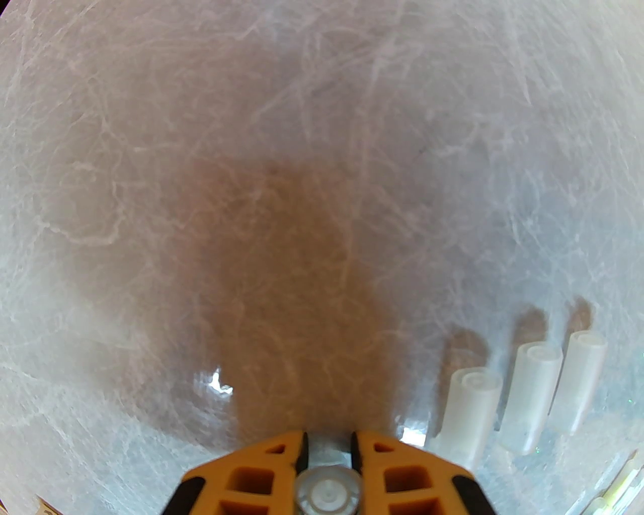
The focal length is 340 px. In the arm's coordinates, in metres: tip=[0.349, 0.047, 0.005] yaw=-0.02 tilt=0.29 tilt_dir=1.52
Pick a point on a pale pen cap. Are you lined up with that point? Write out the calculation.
Pale pen cap: at (327, 493)
Where the gripper would land: (303, 427)
Gap right in the image ~ 0.004 m
Gap up in the image ~ 0.004 m
Image right, in the arm's axes = (cos(yaw), sin(yaw)) = (cos(-0.02), sin(-0.02)) = (1.000, -0.020)
Image up, in the arm's axes = (-sin(yaw), cos(yaw)) = (0.020, 1.000)
Move = gap right * image right + gap up * image up = 0.004 * (1.000, -0.020) + 0.004 * (0.020, 1.000) = (0.004, 0.004) m
New position = tip + move = (0.349, 0.047) + (0.004, 0.004) = (0.353, 0.051) m
Length of the move = sqrt(0.004**2 + 0.004**2) = 0.006 m
Lined up (within 0.02 m)? 0.006 < 0.02, so yes
